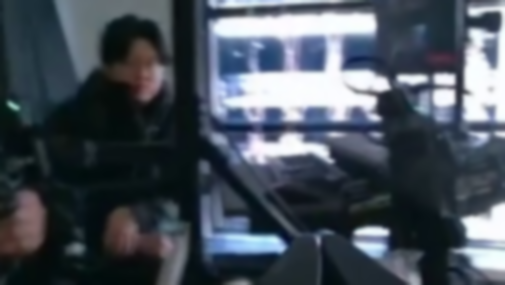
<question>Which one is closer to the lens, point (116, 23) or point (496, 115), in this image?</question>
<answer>point (116, 23)</answer>
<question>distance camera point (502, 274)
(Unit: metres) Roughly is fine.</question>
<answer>about 0.8 m</answer>
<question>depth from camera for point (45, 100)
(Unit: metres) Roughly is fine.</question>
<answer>about 2.8 m</answer>
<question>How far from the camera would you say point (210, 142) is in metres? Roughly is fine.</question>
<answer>about 0.8 m</answer>
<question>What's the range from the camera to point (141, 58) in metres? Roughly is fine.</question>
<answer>about 1.6 m</answer>
